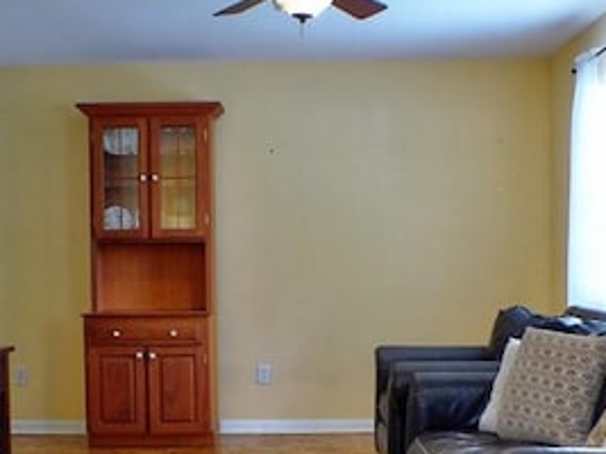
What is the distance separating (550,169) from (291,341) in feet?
6.47

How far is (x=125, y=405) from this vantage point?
221 inches

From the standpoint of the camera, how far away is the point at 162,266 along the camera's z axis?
6.14 m

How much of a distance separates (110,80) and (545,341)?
12.1 ft

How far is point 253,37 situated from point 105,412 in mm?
2339

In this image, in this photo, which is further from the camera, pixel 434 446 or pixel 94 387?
pixel 94 387

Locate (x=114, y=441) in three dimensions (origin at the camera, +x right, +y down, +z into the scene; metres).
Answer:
(-1.13, 1.29, 5.61)

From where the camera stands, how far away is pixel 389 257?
241 inches

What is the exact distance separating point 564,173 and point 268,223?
6.04ft

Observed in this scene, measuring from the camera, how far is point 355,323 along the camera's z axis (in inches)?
241

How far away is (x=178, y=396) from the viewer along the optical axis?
561 centimetres

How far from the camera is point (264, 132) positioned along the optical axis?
6.16 m

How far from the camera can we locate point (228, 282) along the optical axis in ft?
20.1

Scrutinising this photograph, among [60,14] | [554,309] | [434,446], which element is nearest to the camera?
[434,446]

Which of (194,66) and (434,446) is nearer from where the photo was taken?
(434,446)

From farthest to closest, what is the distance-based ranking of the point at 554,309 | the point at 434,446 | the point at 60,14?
the point at 554,309 → the point at 60,14 → the point at 434,446

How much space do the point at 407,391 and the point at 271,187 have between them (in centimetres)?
264

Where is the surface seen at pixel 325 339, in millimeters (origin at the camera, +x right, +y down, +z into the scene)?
(146, 729, 6106)

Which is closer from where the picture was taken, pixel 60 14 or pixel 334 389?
pixel 60 14

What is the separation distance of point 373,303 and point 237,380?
1.01 metres

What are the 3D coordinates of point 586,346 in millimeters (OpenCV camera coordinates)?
(1007, 425, 3362)

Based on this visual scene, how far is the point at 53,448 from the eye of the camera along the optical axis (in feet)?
18.3

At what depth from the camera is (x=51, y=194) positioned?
20.3 feet
